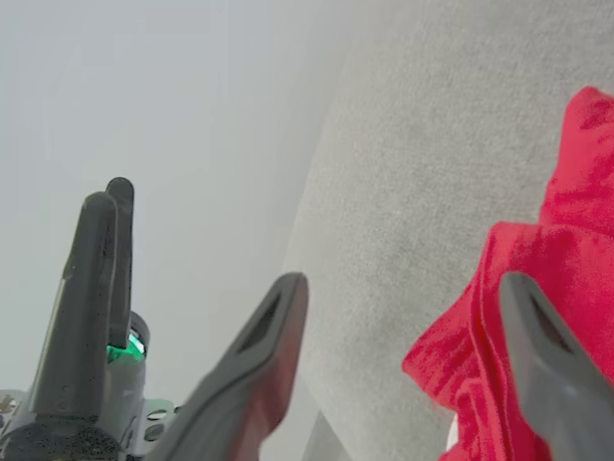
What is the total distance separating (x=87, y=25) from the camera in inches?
27.95

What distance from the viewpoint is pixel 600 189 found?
0.155 metres

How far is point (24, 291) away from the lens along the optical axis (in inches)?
29.72

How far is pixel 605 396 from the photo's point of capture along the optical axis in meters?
0.064

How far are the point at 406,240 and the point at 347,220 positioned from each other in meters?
0.117

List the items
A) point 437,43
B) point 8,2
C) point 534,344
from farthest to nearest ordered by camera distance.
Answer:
point 8,2
point 437,43
point 534,344

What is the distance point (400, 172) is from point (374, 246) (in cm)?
5.7

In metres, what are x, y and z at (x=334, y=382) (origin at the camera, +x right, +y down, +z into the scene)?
(0.022, 0.121, 0.382)

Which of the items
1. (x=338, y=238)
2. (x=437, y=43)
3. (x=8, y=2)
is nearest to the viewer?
(x=437, y=43)

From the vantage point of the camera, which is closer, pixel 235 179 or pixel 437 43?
pixel 437 43

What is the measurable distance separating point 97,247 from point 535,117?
0.198 meters

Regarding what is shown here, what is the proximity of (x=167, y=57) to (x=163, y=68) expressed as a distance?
16 mm

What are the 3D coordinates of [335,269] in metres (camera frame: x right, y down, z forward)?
(0.026, 0.033, 0.426)

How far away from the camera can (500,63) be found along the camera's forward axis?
0.844ft

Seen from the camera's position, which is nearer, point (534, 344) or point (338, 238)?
point (534, 344)

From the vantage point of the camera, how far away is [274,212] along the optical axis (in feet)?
2.628

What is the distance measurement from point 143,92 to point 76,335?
0.599 meters

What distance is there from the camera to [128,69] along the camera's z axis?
0.727 m

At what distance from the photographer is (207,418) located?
0.238 ft

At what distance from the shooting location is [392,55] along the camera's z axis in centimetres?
41.9

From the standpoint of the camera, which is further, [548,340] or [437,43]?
[437,43]

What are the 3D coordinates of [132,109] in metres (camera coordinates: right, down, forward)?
(-0.236, -0.168, 0.737)

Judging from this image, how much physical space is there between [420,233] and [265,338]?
22.2 centimetres
